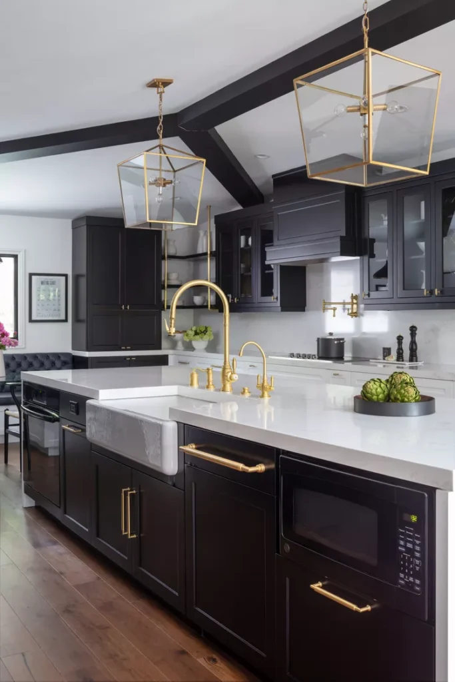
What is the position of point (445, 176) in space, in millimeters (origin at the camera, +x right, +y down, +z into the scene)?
(1575, -1192, 4598)

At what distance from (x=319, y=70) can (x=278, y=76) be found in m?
1.72

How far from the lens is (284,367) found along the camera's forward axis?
5.83 metres

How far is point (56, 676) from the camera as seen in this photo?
7.31 ft

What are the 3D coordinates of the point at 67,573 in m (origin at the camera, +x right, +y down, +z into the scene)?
(-0.80, 1.17, 3.20)

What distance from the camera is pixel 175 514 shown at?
8.36 feet

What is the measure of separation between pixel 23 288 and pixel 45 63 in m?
4.45

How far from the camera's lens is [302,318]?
6520mm

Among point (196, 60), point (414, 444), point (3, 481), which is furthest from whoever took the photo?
point (3, 481)

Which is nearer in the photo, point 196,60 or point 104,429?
point 104,429

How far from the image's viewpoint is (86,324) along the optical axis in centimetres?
739

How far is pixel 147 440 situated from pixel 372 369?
2718 mm

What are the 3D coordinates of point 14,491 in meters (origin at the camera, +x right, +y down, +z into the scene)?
(-1.62, 1.14, 4.82)

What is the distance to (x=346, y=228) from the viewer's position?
5.23m

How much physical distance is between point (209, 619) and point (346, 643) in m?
0.78

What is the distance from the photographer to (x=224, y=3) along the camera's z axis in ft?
9.33

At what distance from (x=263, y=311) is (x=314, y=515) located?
15.2 feet

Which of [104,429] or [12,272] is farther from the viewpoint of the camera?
[12,272]

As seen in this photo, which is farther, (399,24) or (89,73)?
(89,73)

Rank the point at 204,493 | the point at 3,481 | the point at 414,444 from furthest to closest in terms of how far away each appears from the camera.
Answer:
1. the point at 3,481
2. the point at 204,493
3. the point at 414,444

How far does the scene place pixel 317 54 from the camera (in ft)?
10.7

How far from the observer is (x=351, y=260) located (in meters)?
5.88

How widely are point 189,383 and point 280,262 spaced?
115 inches
